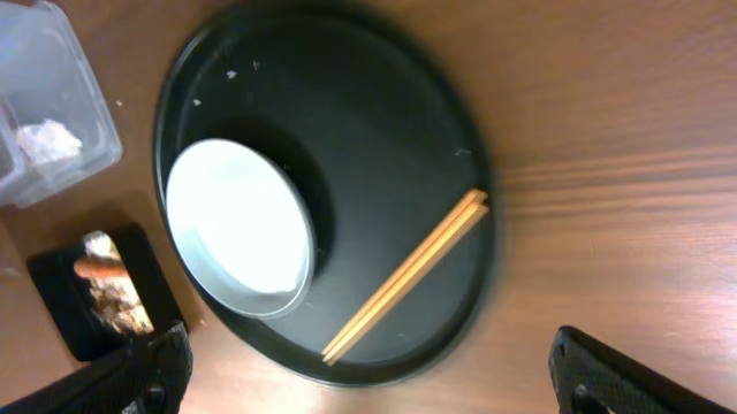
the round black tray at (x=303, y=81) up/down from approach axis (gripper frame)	up: 1.4 in
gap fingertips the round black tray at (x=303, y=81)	10.5 in
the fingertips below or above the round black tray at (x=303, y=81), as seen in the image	below
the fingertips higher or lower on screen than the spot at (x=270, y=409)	higher
